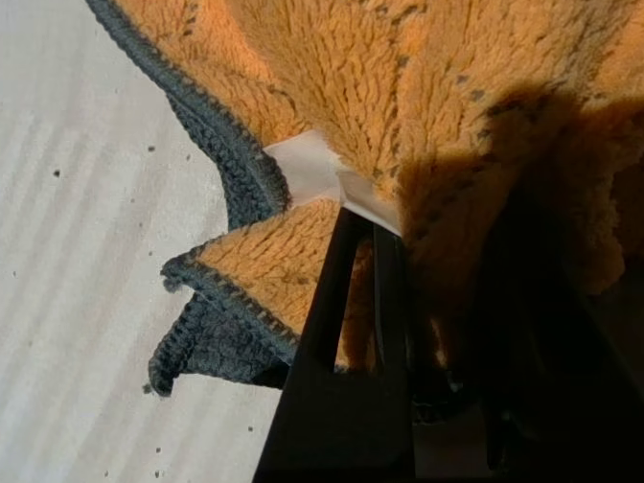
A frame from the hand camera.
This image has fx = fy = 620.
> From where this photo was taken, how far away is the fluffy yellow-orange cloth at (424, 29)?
~10.4 centimeters
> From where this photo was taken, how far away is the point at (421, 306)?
~10.3 centimeters
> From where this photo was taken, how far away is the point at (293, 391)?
~8.0 centimeters
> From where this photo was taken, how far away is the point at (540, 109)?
~10.0 centimeters
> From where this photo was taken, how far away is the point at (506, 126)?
~10.0 centimeters
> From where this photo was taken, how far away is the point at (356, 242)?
~10.8 centimeters
